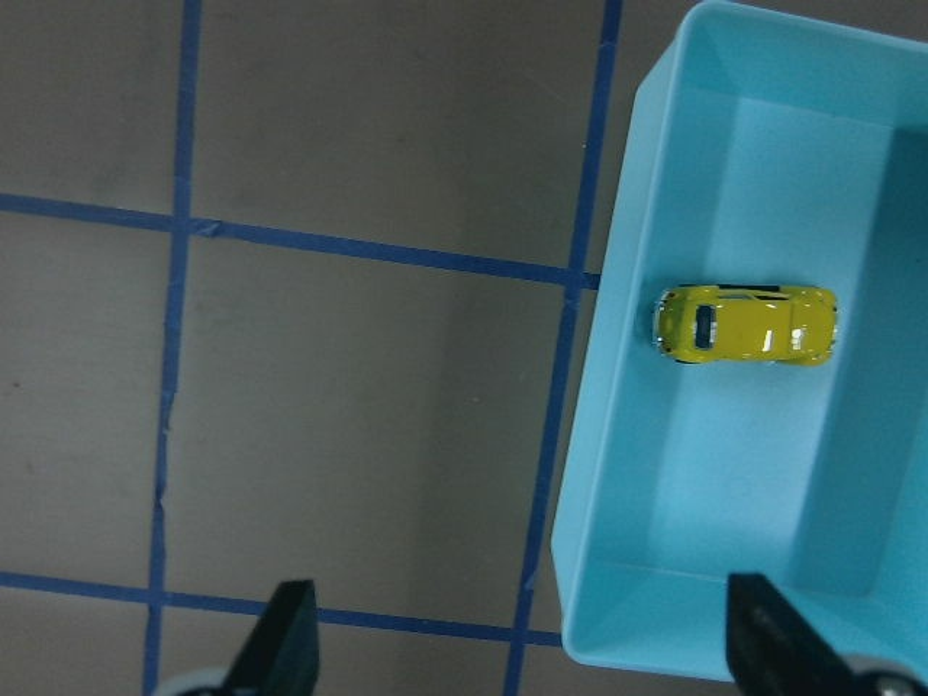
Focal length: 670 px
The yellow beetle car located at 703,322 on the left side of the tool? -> Nope
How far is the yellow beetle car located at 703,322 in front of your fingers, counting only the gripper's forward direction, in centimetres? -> 23.0
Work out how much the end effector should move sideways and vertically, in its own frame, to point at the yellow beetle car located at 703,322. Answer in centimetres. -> right by 12.3 / up by 5.2
